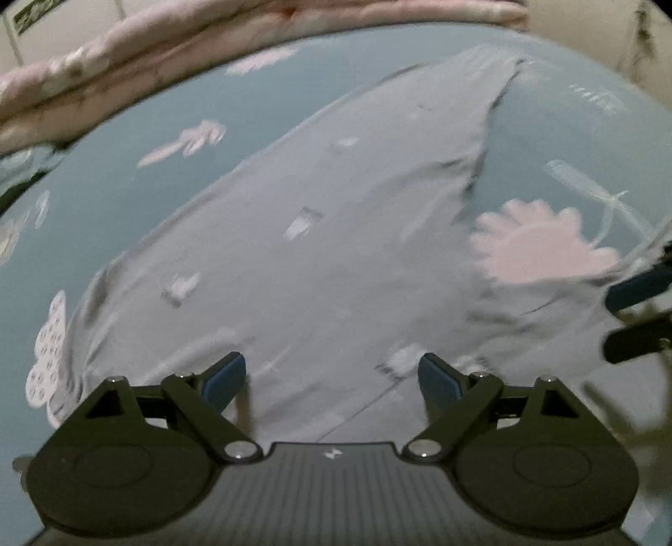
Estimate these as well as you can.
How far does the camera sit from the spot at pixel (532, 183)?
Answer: 0.218 metres, roughly.
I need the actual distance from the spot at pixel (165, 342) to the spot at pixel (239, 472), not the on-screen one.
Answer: Roughly 0.145 metres in a straight line.
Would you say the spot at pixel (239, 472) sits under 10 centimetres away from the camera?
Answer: yes
